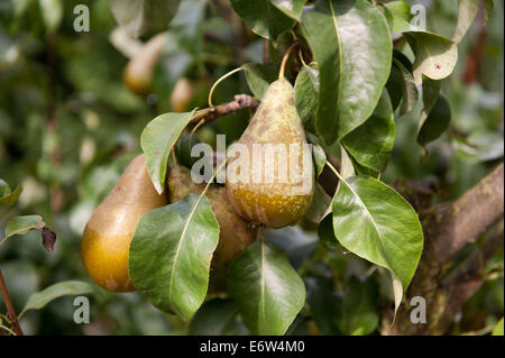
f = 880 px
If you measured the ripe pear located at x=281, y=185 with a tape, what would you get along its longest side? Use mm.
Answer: 101 millimetres.
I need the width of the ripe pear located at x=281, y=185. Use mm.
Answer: 58 millimetres.
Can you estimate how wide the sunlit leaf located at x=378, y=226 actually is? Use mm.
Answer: 52 millimetres.
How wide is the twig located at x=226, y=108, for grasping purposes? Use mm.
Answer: 8 millimetres.
